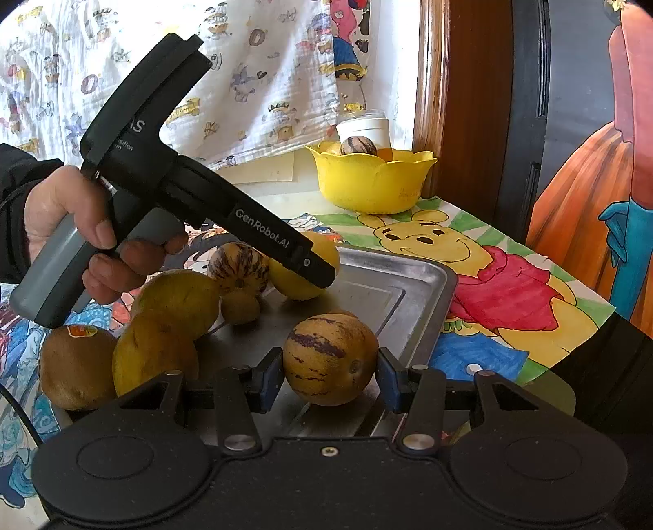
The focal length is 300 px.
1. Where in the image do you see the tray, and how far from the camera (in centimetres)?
column 416, row 294, 26 centimeters
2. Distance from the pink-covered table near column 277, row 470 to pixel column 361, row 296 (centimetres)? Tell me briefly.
I can't spot any pink-covered table.
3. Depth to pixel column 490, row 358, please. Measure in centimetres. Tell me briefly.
The z-distance from the camera to pixel column 490, row 358 is 18 centimeters.
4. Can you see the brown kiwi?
yes
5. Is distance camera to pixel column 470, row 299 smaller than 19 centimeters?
no
